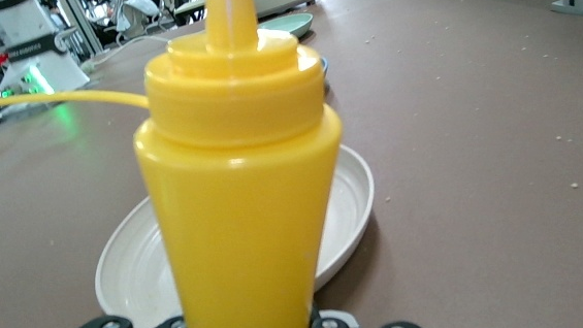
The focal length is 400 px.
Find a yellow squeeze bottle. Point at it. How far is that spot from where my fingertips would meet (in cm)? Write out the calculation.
Where the fingertips would meet: pixel (273, 296), depth ≈ 16.4 cm
Yellow squeeze bottle: pixel (236, 146), depth ≈ 8.0 cm
Ahead = object depth - fingertip depth = 8.0 - 16.4 = -8.4 cm
Right of the fingertips ≈ -0.2 cm
Down from the fingertips ≈ -6.1 cm
Distance = sqrt(ahead^2 + right^2 + down^2) = sqrt((-8.4)^2 + (-0.2)^2 + (-6.1)^2) = 10.4 cm
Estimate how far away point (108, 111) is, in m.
0.734
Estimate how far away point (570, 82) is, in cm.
35.2
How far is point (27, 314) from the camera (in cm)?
28.7
